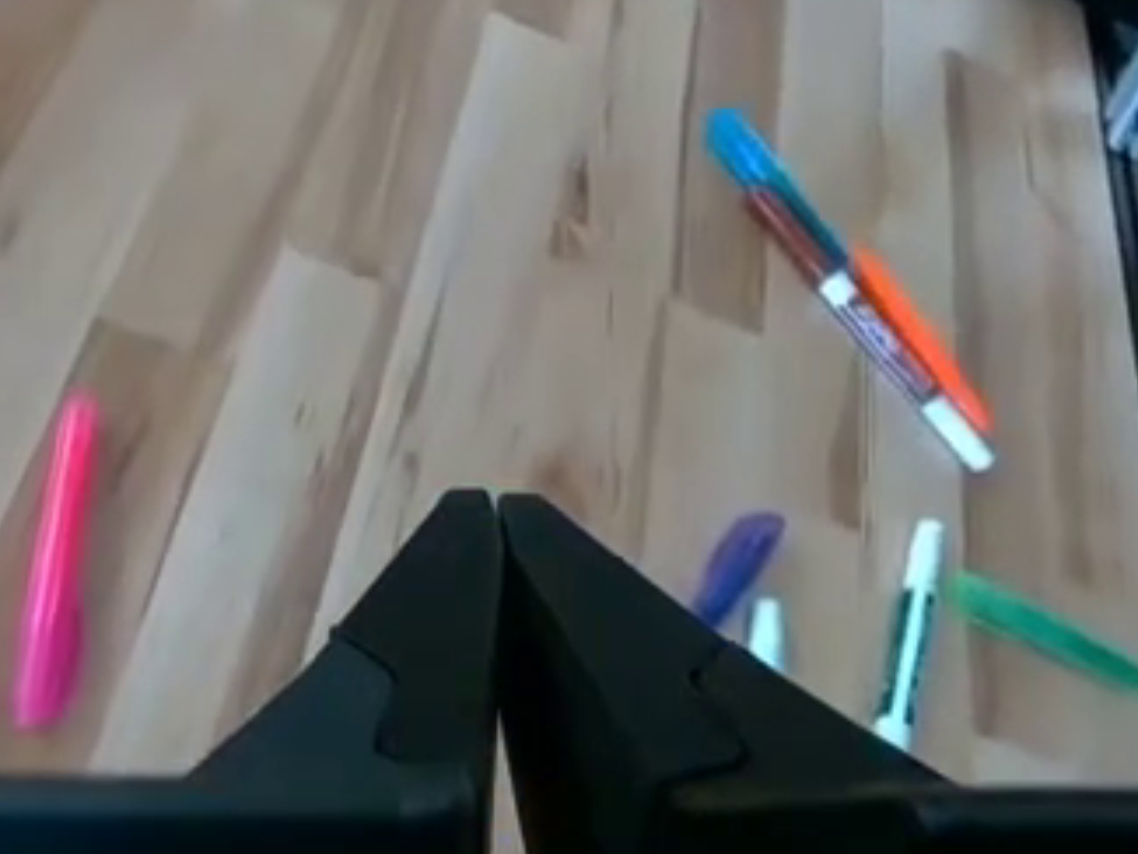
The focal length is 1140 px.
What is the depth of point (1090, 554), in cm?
42.4
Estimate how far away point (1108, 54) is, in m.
0.599
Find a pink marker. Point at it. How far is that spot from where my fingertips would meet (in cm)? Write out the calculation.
Where the fingertips would meet: at (512, 555), depth: about 11.0 cm
Pink marker: at (54, 558), depth: about 29.1 cm
Forward = object depth - fingertip depth = 29.1 - 11.0 = 18.1 cm
Right of the fingertips: about -10.1 cm
Down from the fingertips: about 3.3 cm
Distance = sqrt(forward^2 + right^2 + down^2) = sqrt(18.1^2 + (-10.1)^2 + 3.3^2) = 21.0 cm
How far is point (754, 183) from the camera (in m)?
0.449
